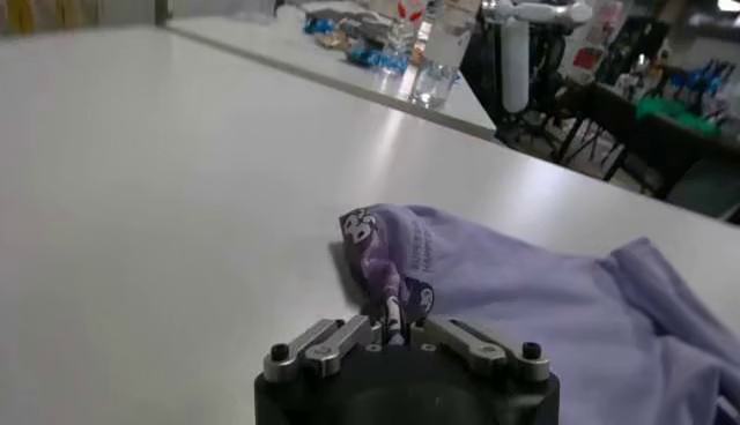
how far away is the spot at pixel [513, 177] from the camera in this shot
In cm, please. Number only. 49.1
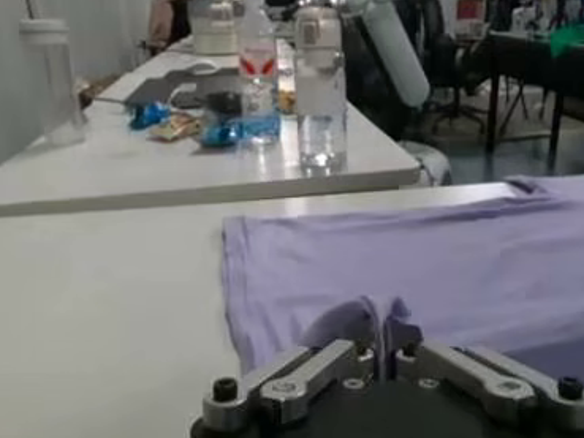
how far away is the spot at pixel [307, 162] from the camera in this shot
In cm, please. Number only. 72.0
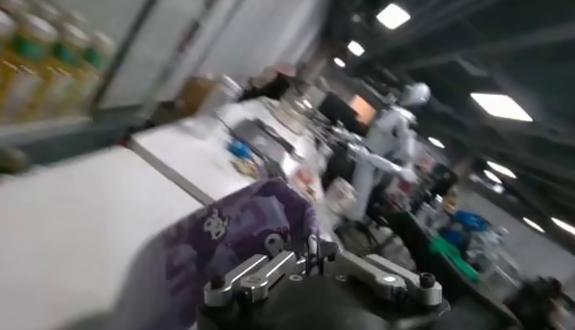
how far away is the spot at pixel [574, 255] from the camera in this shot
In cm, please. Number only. 575.3
